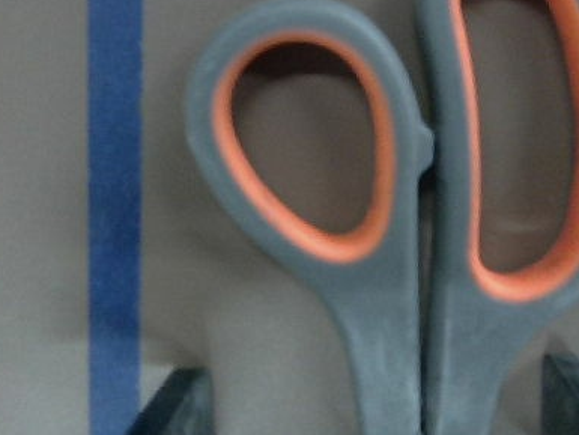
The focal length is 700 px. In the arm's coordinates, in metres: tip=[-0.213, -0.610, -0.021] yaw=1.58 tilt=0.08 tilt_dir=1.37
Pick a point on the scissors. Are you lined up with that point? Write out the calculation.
Scissors: at (424, 423)
Going straight down, the gripper lands at: (370, 387)
Gap right in the picture ≈ 0.007 m
Gap up in the picture ≈ 0.003 m
Picture right, in the arm's axes = (cos(yaw), sin(yaw)) = (cos(1.58), sin(1.58)) = (-0.009, 1.000)
Picture up, in the arm's axes = (-sin(yaw), cos(yaw)) = (-1.000, -0.009)
Move = gap right × picture right + gap up × picture up = 0.007 × (-0.009, 1.000) + 0.003 × (-1.000, -0.009) = (-0.003, 0.007) m
Goal = tip + move = (-0.213, -0.610) + (-0.003, 0.007) = (-0.216, -0.603) m
Distance to move = √((-0.003)² + 0.007²) = 0.008 m
Lined up (within 0.02 m)? 0.008 < 0.02, so yes
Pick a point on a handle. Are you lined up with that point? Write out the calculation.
Handle: at (488, 310)
Going straight down, the gripper lands at: (370, 387)
Gap right in the picture ≈ 0.019 m
Gap up in the picture ≈ 0.027 m
Picture right, in the arm's axes = (cos(yaw), sin(yaw)) = (cos(1.58), sin(1.58)) = (-0.009, 1.000)
Picture up, in the arm's axes = (-sin(yaw), cos(yaw)) = (-1.000, -0.009)
Move = gap right × picture right + gap up × picture up = 0.019 × (-0.009, 1.000) + 0.027 × (-1.000, -0.009) = (-0.027, 0.019) m
Goal = tip + move = (-0.213, -0.610) + (-0.027, 0.019) = (-0.240, -0.591) m
Distance to move = √((-0.027)² + 0.019²) = 0.033 m
Lined up (within 0.02 m)? 0.033 ≥ 0.02, so no
